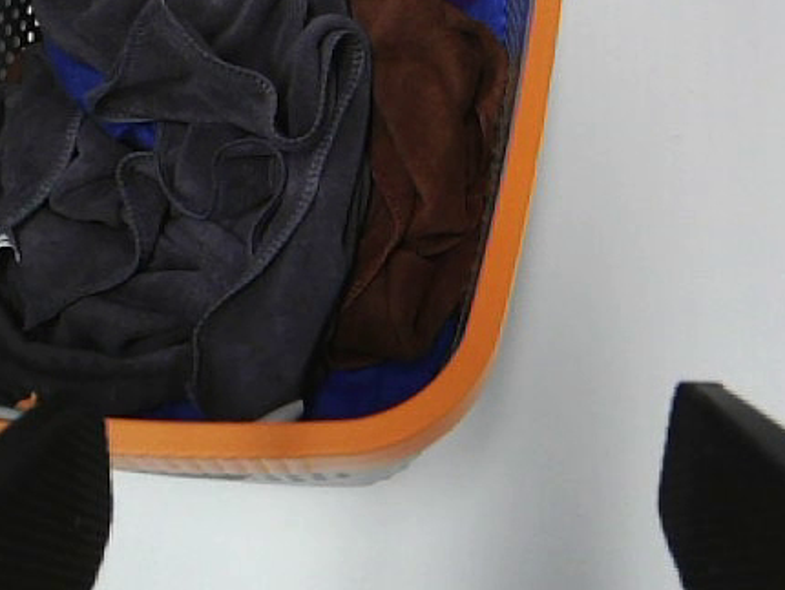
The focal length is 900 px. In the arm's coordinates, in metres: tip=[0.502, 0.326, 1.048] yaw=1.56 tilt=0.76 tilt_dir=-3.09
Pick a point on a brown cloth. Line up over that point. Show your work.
Brown cloth: pixel (442, 66)
Where the gripper would land: (403, 547)
Offset right in the image ≈ 0.018 m
Offset up in the image ≈ 0.205 m
Image right, in the arm's axes = (cos(yaw), sin(yaw)) = (cos(1.56), sin(1.56)) = (0.011, 1.000)
Image up, in the arm's axes = (-sin(yaw), cos(yaw)) = (-1.000, 0.011)
Move = offset right · image right + offset up · image up = 0.018 · (0.011, 1.000) + 0.205 · (-1.000, 0.011) = (-0.205, 0.020) m
Goal = tip + move = (0.502, 0.326) + (-0.205, 0.020) = (0.297, 0.346) m
Distance to move = √((-0.205)² + 0.020²) = 0.206 m
Lined up before moving (within 0.02 m)? 0.206 ≥ 0.02, so no
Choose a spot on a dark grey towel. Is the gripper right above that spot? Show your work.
Dark grey towel: pixel (165, 273)
Where the gripper would land: (403, 547)
Offset right in the image ≈ -0.104 m
Offset up in the image ≈ 0.109 m
Image right, in the arm's axes = (cos(yaw), sin(yaw)) = (cos(1.56), sin(1.56)) = (0.011, 1.000)
Image up, in the arm's axes = (-sin(yaw), cos(yaw)) = (-1.000, 0.011)
Move = offset right · image right + offset up · image up = -0.104 · (0.011, 1.000) + 0.109 · (-1.000, 0.011) = (-0.110, -0.103) m
Goal = tip + move = (0.502, 0.326) + (-0.110, -0.103) = (0.392, 0.223) m
Distance to move = √((-0.110)² + (-0.103)²) = 0.151 m
Lined up (within 0.02 m)? 0.151 ≥ 0.02, so no
